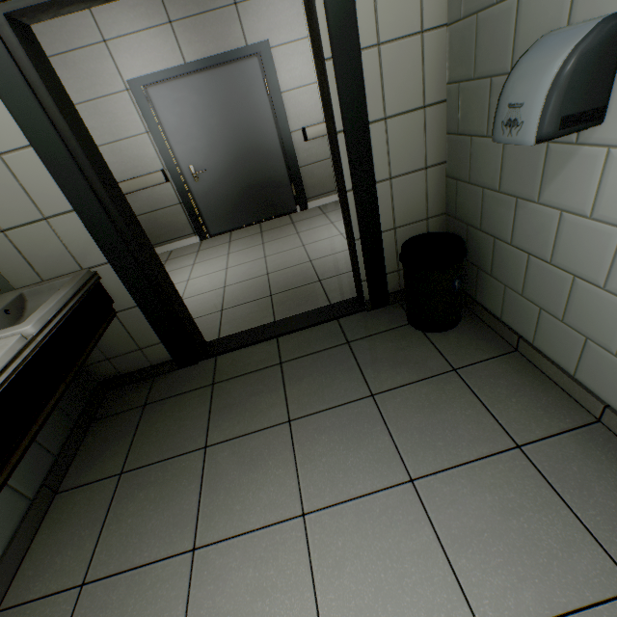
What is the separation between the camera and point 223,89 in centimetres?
411

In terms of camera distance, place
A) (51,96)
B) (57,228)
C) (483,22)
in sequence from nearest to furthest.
(483,22)
(51,96)
(57,228)

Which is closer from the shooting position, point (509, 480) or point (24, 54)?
point (509, 480)

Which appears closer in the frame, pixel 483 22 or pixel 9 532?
pixel 483 22

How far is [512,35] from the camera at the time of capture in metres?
1.26

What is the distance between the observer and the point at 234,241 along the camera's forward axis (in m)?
4.65

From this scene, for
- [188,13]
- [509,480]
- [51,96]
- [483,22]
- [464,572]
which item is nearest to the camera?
[464,572]

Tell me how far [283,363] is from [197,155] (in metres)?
3.73

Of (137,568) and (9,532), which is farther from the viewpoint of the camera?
(9,532)

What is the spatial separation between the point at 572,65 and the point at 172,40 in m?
4.56

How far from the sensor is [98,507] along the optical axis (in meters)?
1.62

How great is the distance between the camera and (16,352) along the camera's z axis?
117 cm

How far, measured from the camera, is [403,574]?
1.12m

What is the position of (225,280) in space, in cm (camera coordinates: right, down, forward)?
(-97, -33, 359)

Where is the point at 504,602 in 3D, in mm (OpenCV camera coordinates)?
(638, 954, 1003)

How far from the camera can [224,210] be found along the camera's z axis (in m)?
4.90

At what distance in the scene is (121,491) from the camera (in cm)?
167

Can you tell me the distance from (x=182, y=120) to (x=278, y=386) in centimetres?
406

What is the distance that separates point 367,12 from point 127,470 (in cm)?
274

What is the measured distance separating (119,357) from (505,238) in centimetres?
264

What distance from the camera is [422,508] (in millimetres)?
1270

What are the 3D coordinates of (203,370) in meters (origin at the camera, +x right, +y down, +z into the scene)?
(-0.79, 0.47, 2.33)

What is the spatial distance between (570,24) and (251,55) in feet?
13.4
